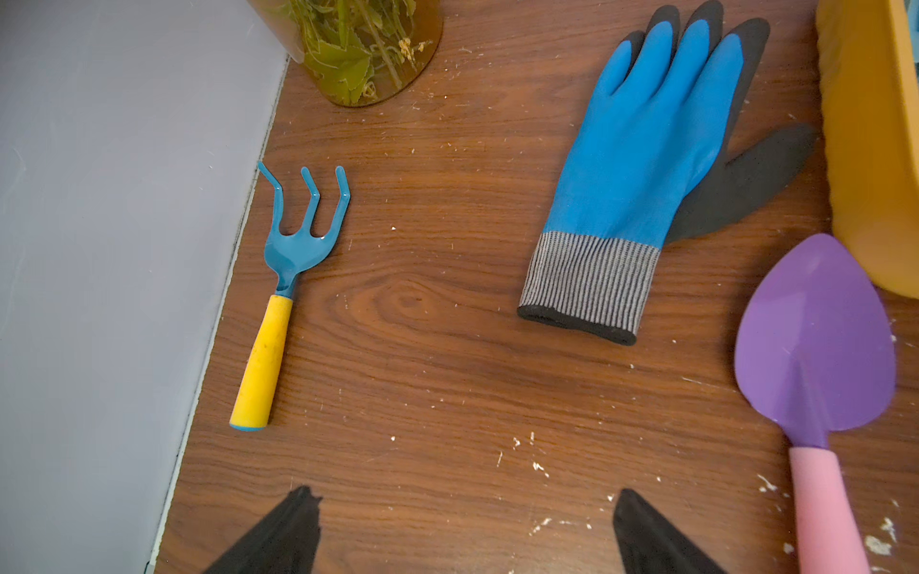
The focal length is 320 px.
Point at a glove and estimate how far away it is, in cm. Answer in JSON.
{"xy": [645, 149], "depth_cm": 22.2}
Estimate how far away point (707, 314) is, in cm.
20.7
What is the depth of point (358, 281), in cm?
27.7
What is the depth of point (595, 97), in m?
0.24
